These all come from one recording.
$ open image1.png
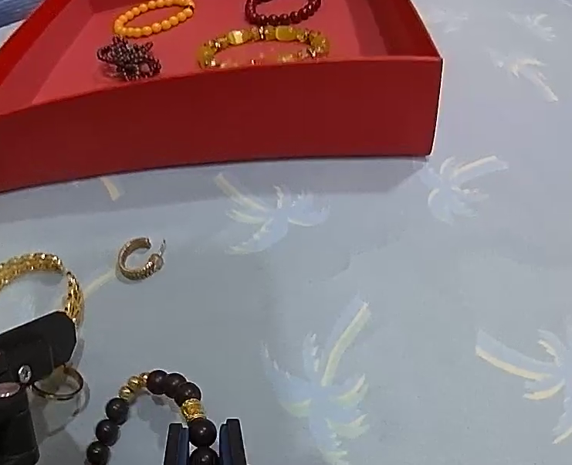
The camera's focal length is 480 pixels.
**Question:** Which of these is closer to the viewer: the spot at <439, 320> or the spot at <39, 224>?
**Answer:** the spot at <439, 320>

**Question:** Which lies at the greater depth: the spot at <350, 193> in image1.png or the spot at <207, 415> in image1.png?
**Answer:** the spot at <350, 193> in image1.png

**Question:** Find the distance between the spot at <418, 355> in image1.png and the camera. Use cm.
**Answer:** 15.3 cm

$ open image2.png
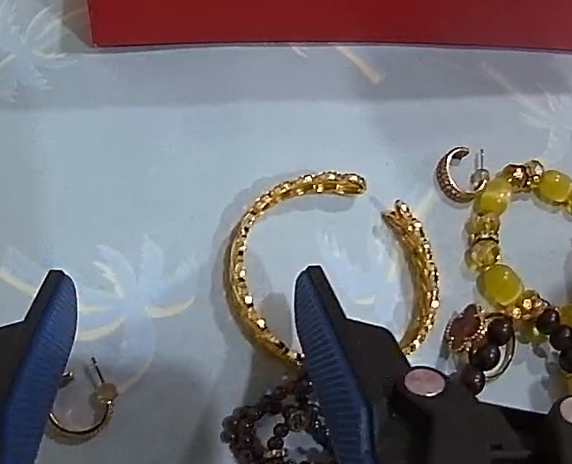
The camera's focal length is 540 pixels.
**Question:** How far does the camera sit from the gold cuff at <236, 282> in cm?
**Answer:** 13.9 cm

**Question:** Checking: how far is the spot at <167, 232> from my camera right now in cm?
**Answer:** 14.4 cm

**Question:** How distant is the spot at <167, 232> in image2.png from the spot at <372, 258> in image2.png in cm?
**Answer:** 5.8 cm

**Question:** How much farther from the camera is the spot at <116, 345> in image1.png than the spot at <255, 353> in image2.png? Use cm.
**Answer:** 2.6 cm

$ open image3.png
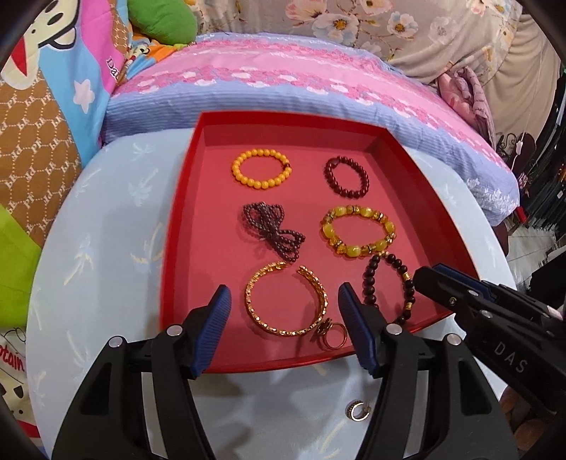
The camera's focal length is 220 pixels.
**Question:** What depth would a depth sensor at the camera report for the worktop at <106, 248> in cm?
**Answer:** 15.3 cm

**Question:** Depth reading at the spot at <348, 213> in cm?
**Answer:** 21.2 cm

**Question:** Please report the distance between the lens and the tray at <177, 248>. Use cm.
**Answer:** 13.4 cm

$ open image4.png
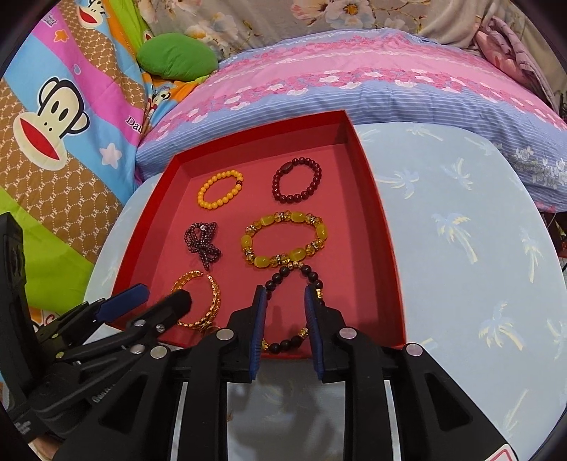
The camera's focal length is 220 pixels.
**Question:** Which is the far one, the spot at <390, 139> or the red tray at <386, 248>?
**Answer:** the spot at <390, 139>

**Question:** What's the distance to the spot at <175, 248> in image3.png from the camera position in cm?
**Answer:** 13.1 cm

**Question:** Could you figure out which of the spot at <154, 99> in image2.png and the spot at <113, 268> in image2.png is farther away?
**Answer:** the spot at <154, 99> in image2.png

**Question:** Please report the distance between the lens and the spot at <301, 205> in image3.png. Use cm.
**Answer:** 21.3 cm

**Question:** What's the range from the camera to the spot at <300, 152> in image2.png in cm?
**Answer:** 16.3 cm

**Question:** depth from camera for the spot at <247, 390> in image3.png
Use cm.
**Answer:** 11.6 cm

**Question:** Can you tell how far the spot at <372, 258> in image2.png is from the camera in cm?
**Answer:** 15.5 cm

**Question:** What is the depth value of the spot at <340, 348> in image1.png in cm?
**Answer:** 15.7 cm

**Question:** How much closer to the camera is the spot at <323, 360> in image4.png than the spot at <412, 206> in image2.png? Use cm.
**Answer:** 9.6 cm

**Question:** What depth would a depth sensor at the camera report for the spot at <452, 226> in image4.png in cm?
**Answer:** 15.5 cm

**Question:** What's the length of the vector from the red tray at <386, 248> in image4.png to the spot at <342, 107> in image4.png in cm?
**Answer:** 26.3 cm

